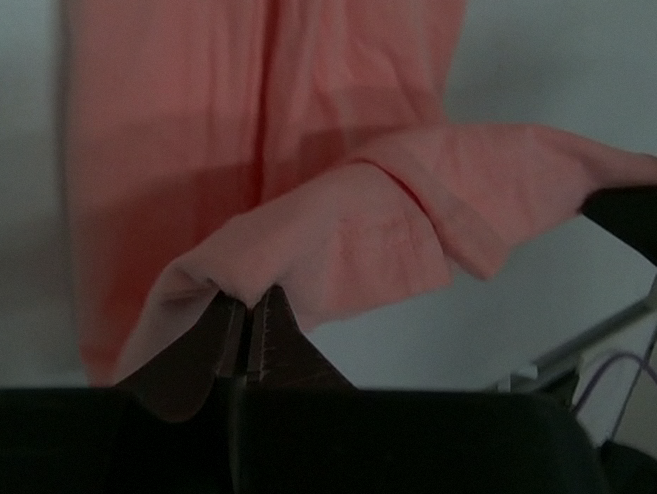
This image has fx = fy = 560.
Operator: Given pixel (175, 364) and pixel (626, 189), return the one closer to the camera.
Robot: Pixel (175, 364).
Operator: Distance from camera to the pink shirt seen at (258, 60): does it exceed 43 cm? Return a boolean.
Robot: False
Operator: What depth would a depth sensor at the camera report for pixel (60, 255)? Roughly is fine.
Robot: 21 cm.
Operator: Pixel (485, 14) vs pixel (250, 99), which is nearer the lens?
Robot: Pixel (250, 99).
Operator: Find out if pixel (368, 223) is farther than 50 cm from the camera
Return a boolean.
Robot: False
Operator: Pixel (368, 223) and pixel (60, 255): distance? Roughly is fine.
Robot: 12 cm.
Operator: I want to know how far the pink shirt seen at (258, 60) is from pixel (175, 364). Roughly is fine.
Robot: 17 cm.
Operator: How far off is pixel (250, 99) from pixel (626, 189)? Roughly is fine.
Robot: 17 cm.
